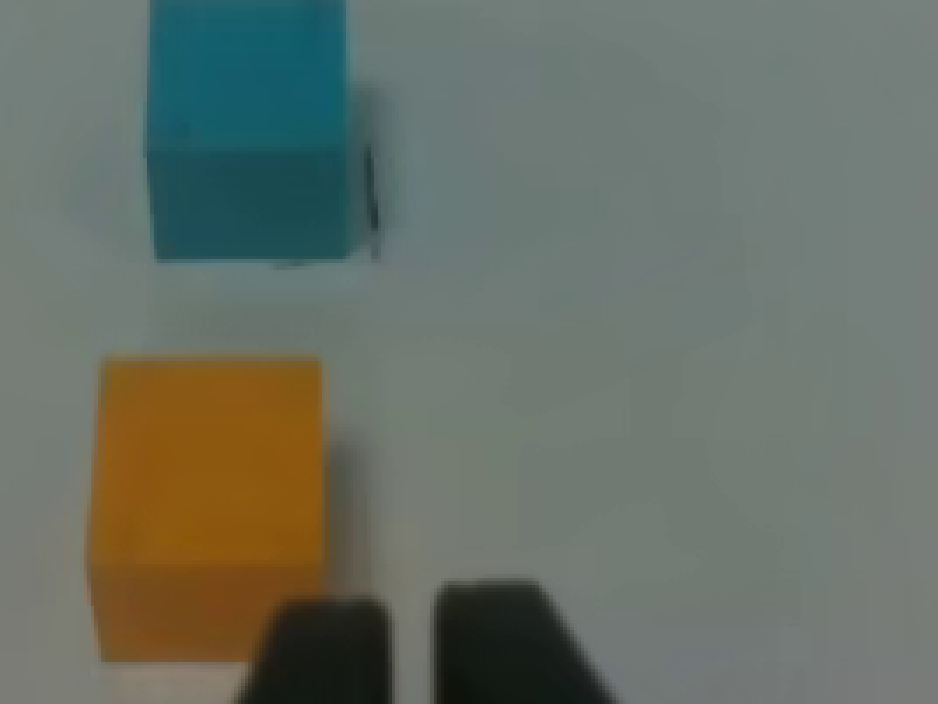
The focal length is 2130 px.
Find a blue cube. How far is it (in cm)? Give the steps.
Location: (250, 148)
Opposite edges: (148, 126), (348, 126)
Size in pixels = 348 − 148 = 200 px
Physical size ≈ 3.9 cm
Depth = focal length × physical size ÷ size in pixels = 2130 × 3.9 ÷ 200 = 41.5 cm
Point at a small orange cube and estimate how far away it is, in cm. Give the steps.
Location: (211, 439)
Opposite edges: (206, 359), (206, 660)
Size in pixels = 660 − 359 = 301 px
Physical size ≈ 5.4 cm
Depth = focal length × physical size ÷ size in pixels = 2130 × 5.4 ÷ 301 = 38.2 cm
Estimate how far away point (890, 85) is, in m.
0.475
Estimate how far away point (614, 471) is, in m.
0.414
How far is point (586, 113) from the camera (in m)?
0.469
